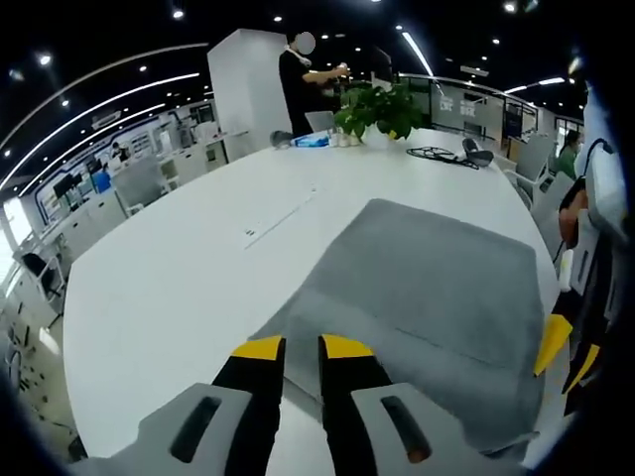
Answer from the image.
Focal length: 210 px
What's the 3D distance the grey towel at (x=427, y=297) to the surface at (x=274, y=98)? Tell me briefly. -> Straight line: 3554 mm.
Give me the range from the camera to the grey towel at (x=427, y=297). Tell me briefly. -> 211 mm, roughly.
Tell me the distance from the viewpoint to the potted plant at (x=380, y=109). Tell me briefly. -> 675 mm from the camera.
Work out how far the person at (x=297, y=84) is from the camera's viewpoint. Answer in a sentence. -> That's 1330 mm.
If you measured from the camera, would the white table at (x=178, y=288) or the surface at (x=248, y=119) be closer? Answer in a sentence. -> The white table at (x=178, y=288) is nearer.
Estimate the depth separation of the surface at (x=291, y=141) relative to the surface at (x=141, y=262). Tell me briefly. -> Something like 665 mm.
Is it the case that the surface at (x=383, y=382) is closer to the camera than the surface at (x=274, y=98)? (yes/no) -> Yes
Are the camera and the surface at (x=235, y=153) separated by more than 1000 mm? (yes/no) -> Yes
